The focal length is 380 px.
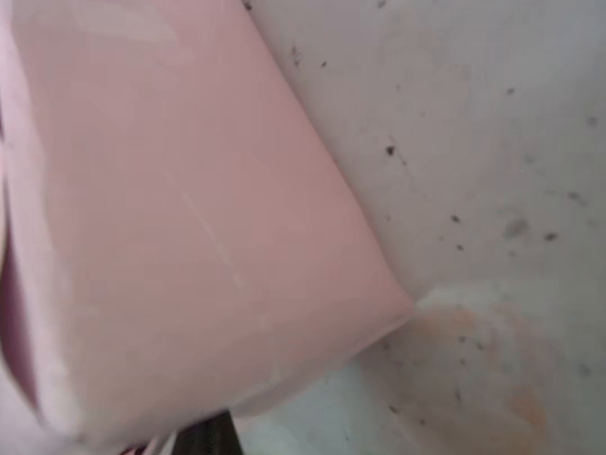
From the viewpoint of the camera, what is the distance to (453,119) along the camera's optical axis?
3.54 inches

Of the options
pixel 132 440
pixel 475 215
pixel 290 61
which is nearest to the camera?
pixel 132 440

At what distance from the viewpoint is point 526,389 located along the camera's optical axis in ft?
0.288

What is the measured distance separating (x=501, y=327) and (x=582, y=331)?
1.2cm

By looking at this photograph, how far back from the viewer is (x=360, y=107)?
0.102 metres

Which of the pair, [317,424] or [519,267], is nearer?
[519,267]

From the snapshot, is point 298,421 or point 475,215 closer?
point 475,215

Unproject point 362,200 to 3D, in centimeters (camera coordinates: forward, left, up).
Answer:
(10.4, -1.4, 0.7)

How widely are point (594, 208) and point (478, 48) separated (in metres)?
0.034

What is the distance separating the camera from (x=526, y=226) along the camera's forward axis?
0.085 metres

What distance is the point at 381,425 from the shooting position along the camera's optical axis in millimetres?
108

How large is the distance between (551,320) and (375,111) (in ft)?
0.172

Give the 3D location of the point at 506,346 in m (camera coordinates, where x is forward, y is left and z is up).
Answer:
(0.089, -0.038, -0.022)

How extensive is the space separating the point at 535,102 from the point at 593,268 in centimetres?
2.9

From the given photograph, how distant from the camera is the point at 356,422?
4.42 inches

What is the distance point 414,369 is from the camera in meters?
0.101

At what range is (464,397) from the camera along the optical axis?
0.311 feet

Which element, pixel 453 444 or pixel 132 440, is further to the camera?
pixel 453 444

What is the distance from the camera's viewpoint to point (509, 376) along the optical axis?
0.089 m

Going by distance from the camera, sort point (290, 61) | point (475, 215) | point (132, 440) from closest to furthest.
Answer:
point (132, 440), point (475, 215), point (290, 61)

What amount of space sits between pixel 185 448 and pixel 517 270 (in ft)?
0.239

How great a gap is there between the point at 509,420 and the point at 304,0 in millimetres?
105

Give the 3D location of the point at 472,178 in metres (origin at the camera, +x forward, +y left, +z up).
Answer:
(0.089, -0.033, 0.010)
